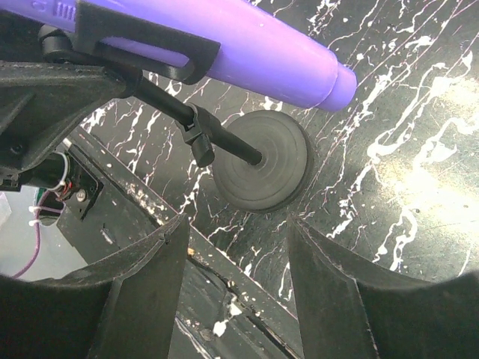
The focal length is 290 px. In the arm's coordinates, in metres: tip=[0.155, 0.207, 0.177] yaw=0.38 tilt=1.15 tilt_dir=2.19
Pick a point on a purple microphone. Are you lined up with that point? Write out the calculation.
Purple microphone: at (265, 57)
Going straight down, the gripper lands at: (317, 235)
Gap right in the image: about 0.028 m, after correcting for the viewing angle (in raw pixels, the point is left of the landing spot)
Gap up in the image: about 0.068 m
Image right, in the arm's axes = (cos(yaw), sin(yaw)) = (cos(0.38), sin(0.38)) = (0.929, 0.371)
Image up, in the arm's axes = (-sin(yaw), cos(yaw)) = (-0.371, 0.929)
Move = gap right * image right + gap up * image up = 0.028 * (0.929, 0.371) + 0.068 * (-0.371, 0.929) = (0.001, 0.074) m
Target = tip + move = (0.155, 0.207) + (0.001, 0.074) = (0.156, 0.281) m
Length of the move = sqrt(0.001^2 + 0.074^2) = 0.074 m
Lined up (within 0.02 m)? 0.074 >= 0.02, so no
